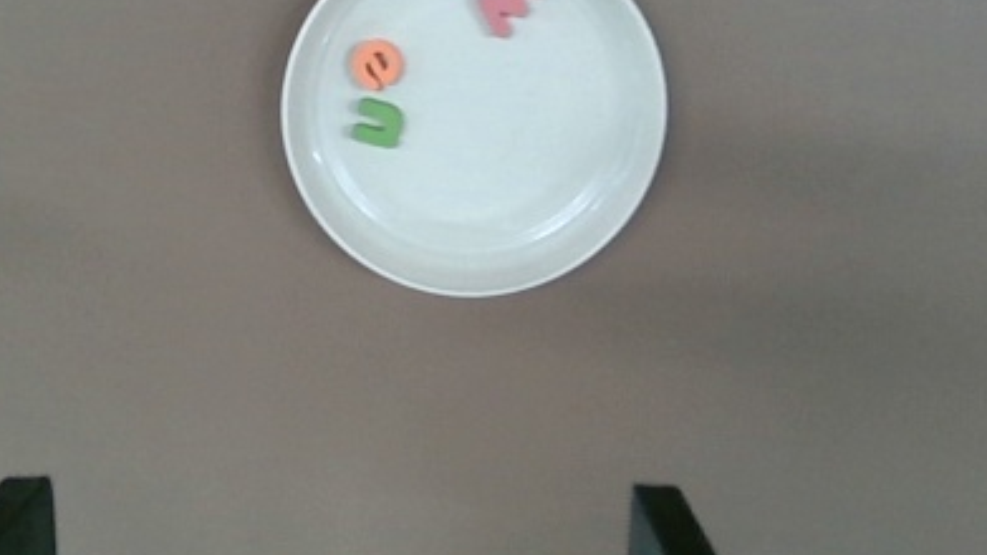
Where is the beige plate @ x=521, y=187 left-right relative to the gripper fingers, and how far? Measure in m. 0.072 right
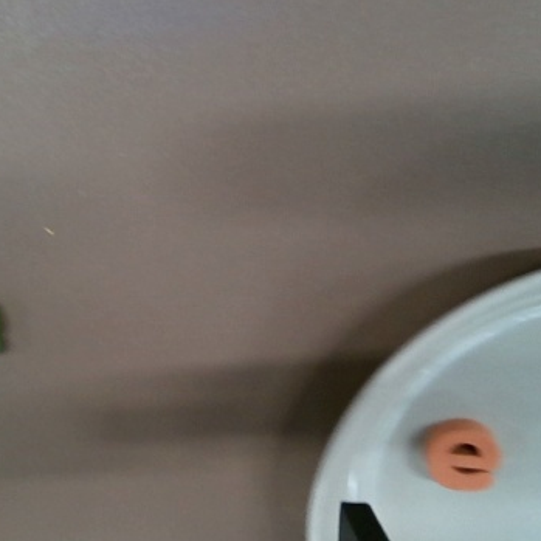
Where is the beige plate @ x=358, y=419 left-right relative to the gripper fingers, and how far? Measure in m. 0.060 right
